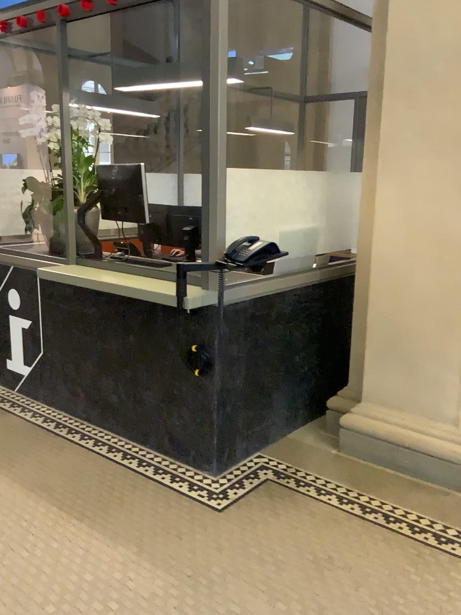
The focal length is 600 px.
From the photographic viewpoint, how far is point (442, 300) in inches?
118

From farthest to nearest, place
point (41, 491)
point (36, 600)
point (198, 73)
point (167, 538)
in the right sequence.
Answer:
point (198, 73) > point (41, 491) > point (167, 538) > point (36, 600)

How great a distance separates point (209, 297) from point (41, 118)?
197 centimetres

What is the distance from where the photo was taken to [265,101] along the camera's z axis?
363 cm

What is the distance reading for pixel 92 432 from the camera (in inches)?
142

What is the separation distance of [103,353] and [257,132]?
5.36 ft

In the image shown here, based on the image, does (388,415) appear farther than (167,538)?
Yes

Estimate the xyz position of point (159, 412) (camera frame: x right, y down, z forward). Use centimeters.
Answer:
(-40, 59, 335)

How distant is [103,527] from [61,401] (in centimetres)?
142

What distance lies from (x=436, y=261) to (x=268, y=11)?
70.1 inches

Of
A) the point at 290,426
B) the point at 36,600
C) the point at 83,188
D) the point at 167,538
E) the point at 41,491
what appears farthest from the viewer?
the point at 83,188

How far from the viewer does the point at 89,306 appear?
3617 mm

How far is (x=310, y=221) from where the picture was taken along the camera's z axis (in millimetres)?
3569

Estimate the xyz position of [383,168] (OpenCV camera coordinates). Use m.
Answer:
(0.81, -0.73, 3.13)

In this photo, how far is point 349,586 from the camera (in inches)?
90.9

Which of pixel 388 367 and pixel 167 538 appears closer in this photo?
pixel 167 538

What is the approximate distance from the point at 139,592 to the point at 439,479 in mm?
1660

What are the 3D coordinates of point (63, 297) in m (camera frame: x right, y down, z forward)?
(-1.05, -0.06, 3.78)

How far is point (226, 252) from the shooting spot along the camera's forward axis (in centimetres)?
279

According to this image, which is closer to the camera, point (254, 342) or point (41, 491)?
point (41, 491)

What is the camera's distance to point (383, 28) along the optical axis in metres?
3.07

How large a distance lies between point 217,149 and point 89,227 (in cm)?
164

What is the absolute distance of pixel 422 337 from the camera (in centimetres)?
311
